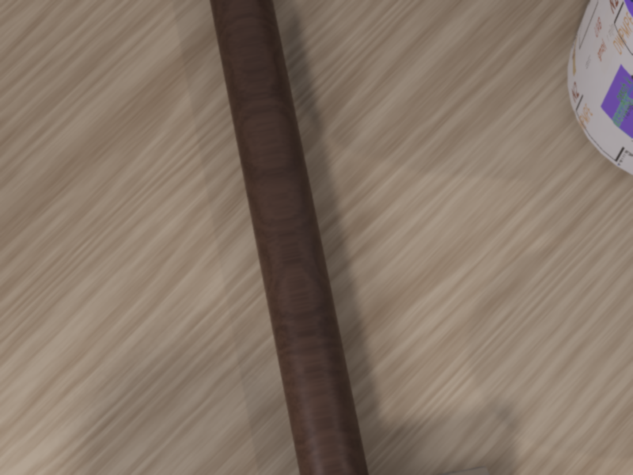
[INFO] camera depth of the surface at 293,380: 0.532 m.
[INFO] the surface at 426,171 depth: 0.574 m.
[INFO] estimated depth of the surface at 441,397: 0.551 m.
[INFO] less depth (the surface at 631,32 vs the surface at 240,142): The surface at 631,32.
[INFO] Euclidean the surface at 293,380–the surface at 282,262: 0.044 m.
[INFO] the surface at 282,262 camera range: 0.540 m.
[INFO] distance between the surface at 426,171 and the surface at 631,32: 0.125 m.
